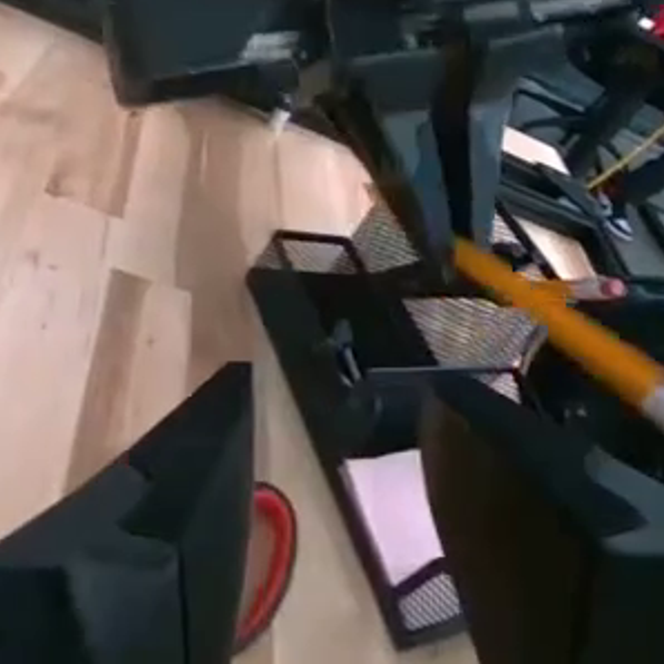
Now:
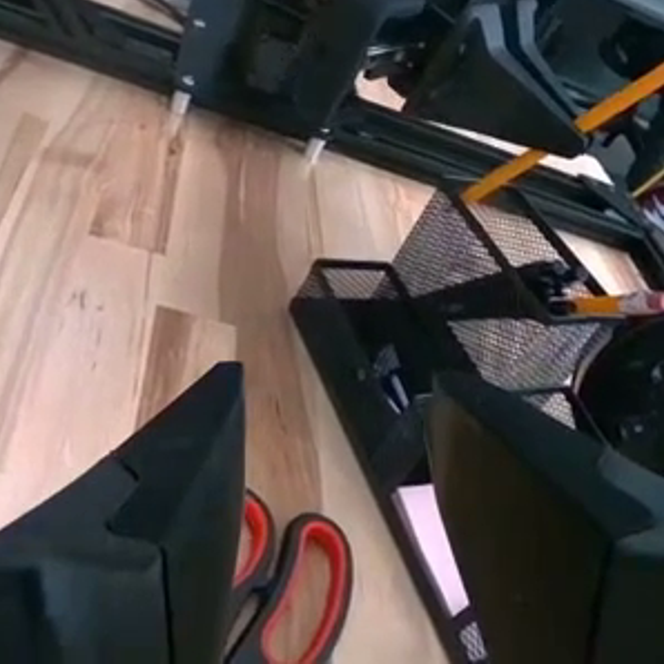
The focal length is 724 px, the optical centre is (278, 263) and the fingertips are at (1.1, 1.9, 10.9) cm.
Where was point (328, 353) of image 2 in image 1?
[283, 324]
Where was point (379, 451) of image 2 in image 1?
[330, 423]
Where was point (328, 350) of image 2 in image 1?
[283, 321]
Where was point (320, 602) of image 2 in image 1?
[264, 570]
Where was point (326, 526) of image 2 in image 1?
[273, 496]
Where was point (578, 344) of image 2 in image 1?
[529, 327]
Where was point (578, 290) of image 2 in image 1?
[532, 274]
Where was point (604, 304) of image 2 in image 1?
[557, 287]
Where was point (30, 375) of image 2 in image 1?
out of view
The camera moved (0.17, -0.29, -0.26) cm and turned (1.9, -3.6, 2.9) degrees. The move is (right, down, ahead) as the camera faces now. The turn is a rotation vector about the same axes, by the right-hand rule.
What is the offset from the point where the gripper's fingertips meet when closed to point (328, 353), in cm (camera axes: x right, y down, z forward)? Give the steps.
In image 1: (283, 324)
Lens distortion: small
With the camera's turn undone = (283, 324) rotated by (-1.9, 3.6, -2.9) degrees = (332, 347)
Disparity in y = 347 - 353 = -6 px, too small to triangulate
Estimated depth: about 36.9 cm
Right of the camera = (x - centre x) * depth / focal length = (328 - 278) * 36.9 / 724 = 2.5 cm
Down from the camera = (y - centre y) * depth / focal length = (353 - 263) * 36.9 / 724 = 4.6 cm
From the fingertips = (right, down, depth) - fingertips = (2.5, 4.6, 36.9) - (1.1, 1.9, 10.9) = (1.4, 2.7, 26.0) cm
Would closing now pinch that exact spot? no
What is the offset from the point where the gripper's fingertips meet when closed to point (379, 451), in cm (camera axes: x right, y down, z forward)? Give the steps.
In image 1: (330, 423)
Lens distortion: small
With the camera's turn undone = (330, 423) rotated by (-1.9, 3.6, -2.9) degrees = (385, 446)
Disparity in x = 385 - 379 = 6 px, too small to triangulate
Estimated depth: about 33.0 cm
Right of the camera = (x - centre x) * depth / focal length = (379 - 278) * 33.0 / 724 = 4.6 cm
Down from the camera = (y - centre y) * depth / focal length = (451 - 263) * 33.0 / 724 = 8.6 cm
From the fingertips = (right, down, depth) - fingertips = (4.6, 8.6, 33.0) - (1.1, 1.9, 10.9) = (3.5, 6.7, 22.1) cm
Would closing now pinch that exact spot? no
